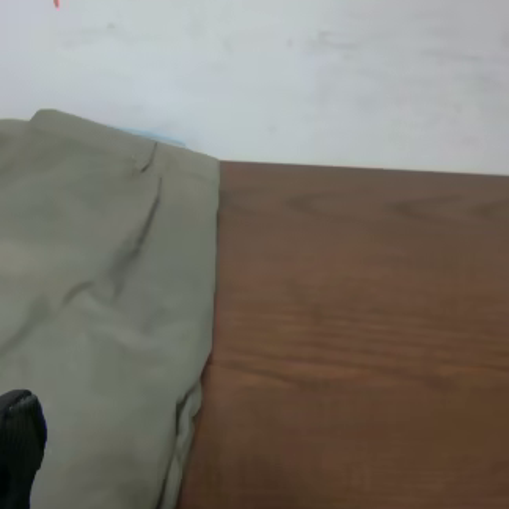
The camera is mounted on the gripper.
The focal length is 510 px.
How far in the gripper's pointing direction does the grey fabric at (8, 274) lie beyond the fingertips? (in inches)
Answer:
7.9
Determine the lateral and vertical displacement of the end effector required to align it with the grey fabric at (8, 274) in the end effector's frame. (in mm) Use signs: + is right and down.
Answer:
(-174, 89)
